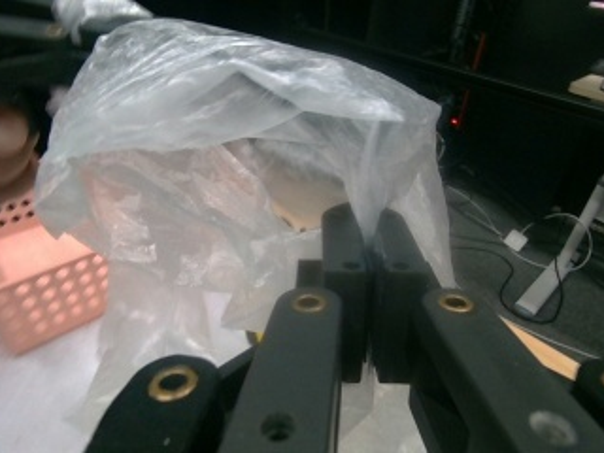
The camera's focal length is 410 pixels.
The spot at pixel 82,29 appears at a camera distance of 7.4 in.
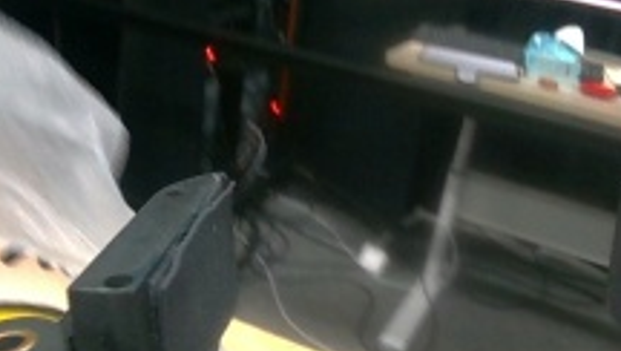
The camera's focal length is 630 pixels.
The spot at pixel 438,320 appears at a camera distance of 66.6 in.
